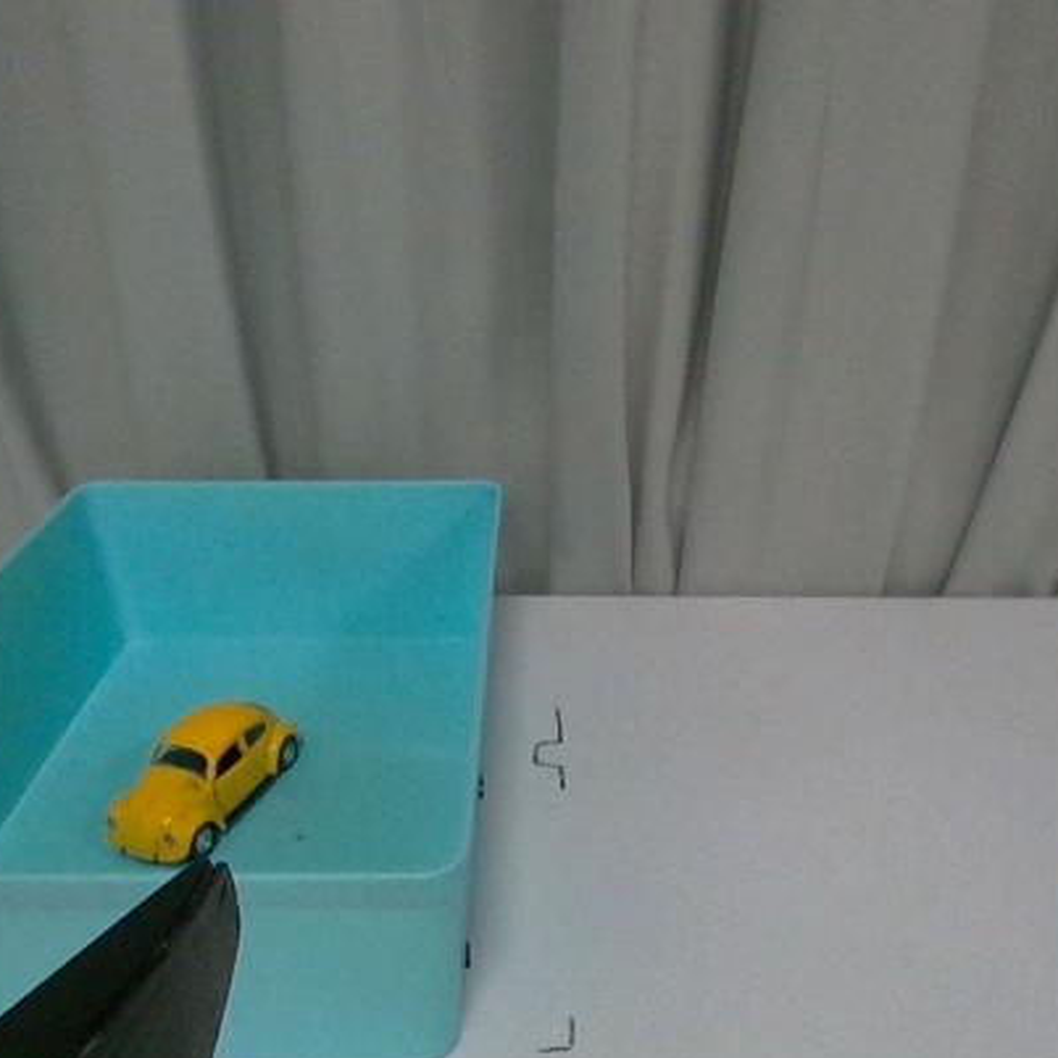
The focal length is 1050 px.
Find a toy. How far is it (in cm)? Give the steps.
Position in the image: (225, 751)
Opposite edges: (131, 854), (265, 709)
Size in pixels = sqrt((265 - 131)^2 + (854 - 709)^2) = 197 px
Real size ≈ 8.6 cm
Depth = focal length * real size / size in pixels = 1050 * 8.6 / 197 = 45.8 cm
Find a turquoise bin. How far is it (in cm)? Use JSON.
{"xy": [67, 656], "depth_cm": 56.1}
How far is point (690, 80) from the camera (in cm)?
49.8
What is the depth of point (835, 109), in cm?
50.8
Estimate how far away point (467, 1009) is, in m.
0.406
